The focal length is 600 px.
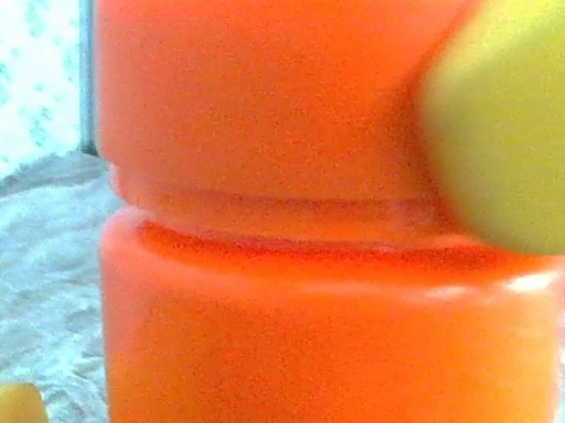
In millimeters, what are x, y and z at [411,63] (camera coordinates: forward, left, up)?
(41, -9, 10)

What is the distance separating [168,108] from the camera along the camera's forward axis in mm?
49

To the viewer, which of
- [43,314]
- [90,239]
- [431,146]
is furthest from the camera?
[90,239]

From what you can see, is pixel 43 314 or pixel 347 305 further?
pixel 43 314

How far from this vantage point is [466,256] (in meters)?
0.049

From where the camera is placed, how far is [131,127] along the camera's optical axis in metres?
0.052

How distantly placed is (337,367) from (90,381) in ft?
1.392

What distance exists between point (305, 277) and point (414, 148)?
0.013m

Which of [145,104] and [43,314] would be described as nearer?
[145,104]

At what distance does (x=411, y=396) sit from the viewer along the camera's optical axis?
4.9 cm

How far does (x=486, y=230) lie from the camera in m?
0.043

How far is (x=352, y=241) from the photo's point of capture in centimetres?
4.8

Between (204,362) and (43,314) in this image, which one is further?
(43,314)

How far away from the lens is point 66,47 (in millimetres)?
710

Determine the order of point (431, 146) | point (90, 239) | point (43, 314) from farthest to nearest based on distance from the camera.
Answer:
1. point (90, 239)
2. point (43, 314)
3. point (431, 146)

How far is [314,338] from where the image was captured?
0.156 feet

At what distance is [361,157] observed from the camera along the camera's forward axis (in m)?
0.044

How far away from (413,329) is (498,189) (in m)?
0.014

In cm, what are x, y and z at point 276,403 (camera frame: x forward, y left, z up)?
(5.0, 0.0, -1.6)

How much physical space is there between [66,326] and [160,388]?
45.8 centimetres

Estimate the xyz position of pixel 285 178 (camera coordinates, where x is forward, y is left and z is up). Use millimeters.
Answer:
(46, 0, 3)

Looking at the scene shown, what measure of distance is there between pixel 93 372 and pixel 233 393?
42.4 cm

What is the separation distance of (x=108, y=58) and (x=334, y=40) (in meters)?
0.022
